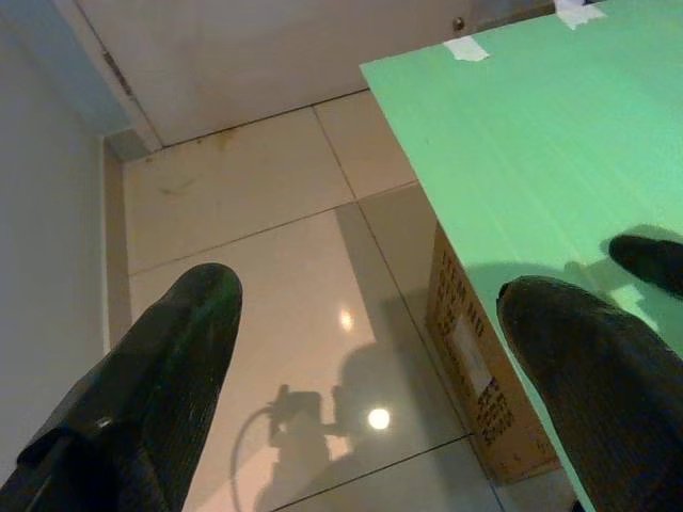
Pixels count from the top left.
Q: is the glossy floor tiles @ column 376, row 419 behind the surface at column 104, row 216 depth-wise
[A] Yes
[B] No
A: [B] No
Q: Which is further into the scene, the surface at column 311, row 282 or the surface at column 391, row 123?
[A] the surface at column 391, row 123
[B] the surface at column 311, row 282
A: [B] the surface at column 311, row 282
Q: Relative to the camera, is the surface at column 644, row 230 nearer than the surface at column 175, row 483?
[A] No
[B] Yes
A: [A] No
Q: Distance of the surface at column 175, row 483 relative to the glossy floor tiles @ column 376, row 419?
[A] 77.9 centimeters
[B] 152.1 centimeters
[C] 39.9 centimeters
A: [A] 77.9 centimeters
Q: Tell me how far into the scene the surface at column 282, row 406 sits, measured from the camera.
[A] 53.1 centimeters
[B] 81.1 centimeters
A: [B] 81.1 centimeters
